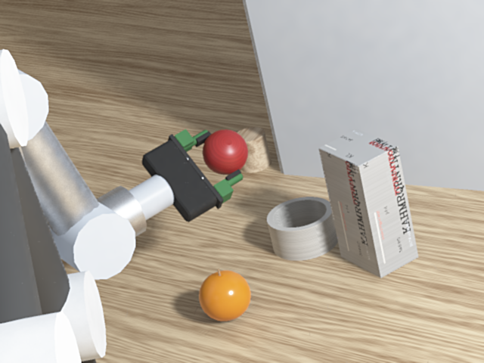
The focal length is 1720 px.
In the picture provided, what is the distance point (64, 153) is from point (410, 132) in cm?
54.6

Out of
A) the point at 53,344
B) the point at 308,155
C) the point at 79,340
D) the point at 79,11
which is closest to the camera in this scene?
the point at 53,344

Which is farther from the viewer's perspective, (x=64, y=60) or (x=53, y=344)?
(x=64, y=60)

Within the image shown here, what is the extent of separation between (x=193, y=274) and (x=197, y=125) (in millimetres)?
480

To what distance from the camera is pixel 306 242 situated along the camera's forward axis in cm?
235.8

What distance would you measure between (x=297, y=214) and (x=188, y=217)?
226 millimetres

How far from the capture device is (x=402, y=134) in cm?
245.9

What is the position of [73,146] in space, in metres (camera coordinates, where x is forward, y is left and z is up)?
(2.853, 0.279, 0.058)

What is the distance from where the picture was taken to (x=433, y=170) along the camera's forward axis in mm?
2464

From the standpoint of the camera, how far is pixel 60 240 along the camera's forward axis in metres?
2.199

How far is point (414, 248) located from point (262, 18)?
419 millimetres

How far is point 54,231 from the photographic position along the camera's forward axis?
2.207 meters

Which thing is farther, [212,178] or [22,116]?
[212,178]

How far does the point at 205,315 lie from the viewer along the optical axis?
2.297 metres

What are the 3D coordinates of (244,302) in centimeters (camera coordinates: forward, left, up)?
(224.9, -0.3, -15.7)

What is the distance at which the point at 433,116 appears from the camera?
7.925 ft

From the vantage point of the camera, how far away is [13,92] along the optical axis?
6.001ft
